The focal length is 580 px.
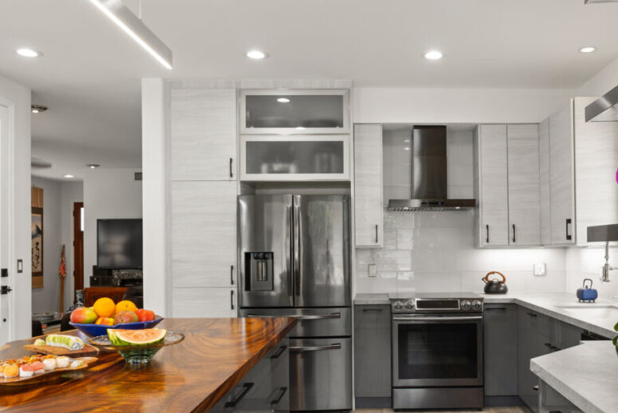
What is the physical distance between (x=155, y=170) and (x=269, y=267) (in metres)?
1.18

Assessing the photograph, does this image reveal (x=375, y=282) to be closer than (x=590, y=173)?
No

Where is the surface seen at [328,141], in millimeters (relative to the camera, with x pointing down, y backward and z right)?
(-504, -4769, 181)

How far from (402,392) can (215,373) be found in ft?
9.35

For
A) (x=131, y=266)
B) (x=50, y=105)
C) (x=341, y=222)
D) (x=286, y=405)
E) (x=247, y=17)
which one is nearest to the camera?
(x=286, y=405)

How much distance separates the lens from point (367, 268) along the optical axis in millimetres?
5046

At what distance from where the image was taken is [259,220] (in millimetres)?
4633

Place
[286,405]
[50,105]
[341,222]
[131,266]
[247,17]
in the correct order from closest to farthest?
[286,405]
[247,17]
[341,222]
[50,105]
[131,266]

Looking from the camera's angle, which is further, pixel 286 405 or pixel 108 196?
pixel 108 196

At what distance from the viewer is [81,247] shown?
11.7m

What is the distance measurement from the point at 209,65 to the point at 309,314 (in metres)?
2.00

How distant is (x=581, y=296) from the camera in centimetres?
385

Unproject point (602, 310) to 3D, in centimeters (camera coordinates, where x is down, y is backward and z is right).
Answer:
(62, -320, 174)

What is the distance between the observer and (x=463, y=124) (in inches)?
194

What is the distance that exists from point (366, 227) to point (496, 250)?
1.16 meters

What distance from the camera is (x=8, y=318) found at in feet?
16.4

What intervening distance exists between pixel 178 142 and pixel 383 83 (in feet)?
5.68

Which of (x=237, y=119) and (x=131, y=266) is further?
(x=131, y=266)

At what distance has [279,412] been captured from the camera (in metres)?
2.95

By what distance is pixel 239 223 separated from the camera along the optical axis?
4.68 m

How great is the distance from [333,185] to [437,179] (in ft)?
2.97

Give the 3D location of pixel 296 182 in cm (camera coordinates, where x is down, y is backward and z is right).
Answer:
(-18, -502, -8)

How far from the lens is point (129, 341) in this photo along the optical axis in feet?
6.04
